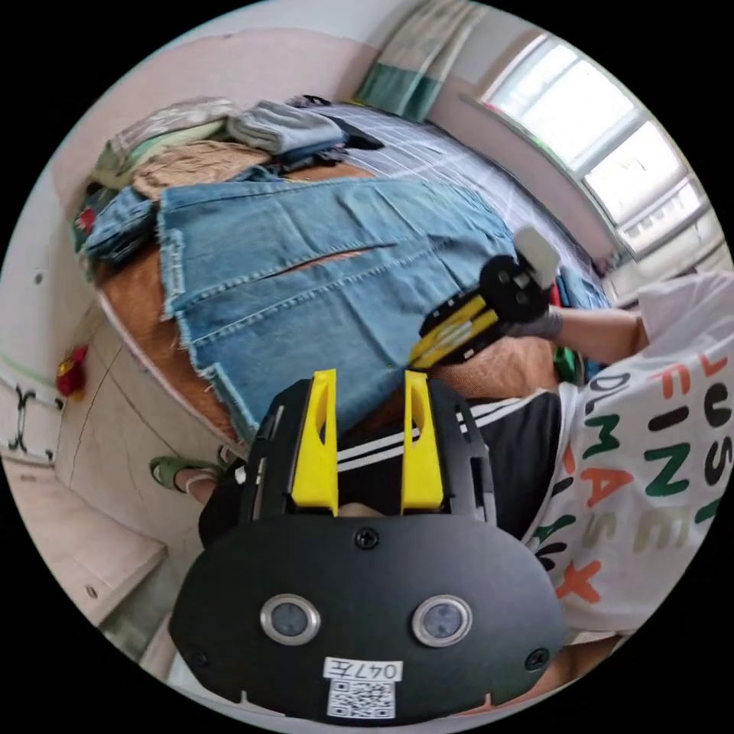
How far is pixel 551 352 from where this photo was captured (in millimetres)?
915

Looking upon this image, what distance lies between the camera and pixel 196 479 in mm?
849

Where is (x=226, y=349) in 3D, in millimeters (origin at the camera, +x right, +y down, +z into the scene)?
(-325, -56, 423)

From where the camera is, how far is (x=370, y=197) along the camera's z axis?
707 mm

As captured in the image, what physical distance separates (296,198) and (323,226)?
0.600 feet

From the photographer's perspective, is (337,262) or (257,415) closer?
(257,415)

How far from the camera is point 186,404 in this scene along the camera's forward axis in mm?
385

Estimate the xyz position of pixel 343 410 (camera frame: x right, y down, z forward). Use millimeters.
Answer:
(-61, 87, 494)

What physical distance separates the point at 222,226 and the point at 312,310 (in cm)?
42.2

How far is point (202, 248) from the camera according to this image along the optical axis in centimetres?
43.8

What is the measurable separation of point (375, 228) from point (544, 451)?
80.5 centimetres

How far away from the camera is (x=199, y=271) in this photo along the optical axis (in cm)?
42.7

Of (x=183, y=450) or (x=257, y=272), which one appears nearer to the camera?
(x=257, y=272)

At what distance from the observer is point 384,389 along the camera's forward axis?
0.539 metres

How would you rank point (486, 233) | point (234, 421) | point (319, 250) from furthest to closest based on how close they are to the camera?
point (486, 233) → point (319, 250) → point (234, 421)

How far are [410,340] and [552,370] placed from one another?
34.63 inches

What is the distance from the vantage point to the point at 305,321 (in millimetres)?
504

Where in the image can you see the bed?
(145, 299)
